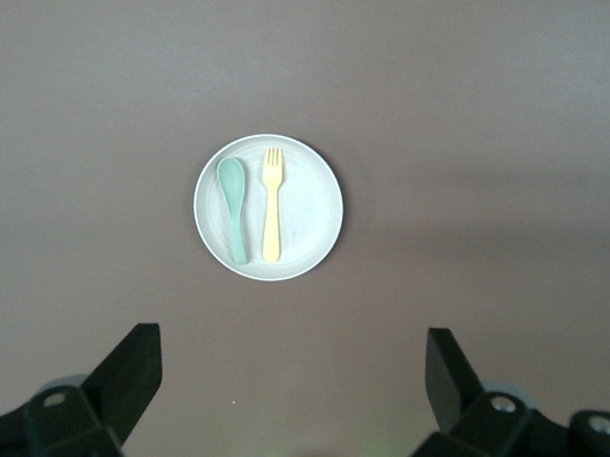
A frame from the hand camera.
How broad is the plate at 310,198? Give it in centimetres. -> Somewhere near 20.3 cm.
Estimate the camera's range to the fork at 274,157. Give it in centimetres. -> Maybe 60.8 cm.
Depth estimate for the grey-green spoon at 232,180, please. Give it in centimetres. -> The camera is 61.2 cm from the grey-green spoon at 232,180.
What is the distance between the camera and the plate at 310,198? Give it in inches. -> Around 24.3 in.
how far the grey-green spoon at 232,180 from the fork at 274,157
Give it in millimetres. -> I'd say 65 mm.
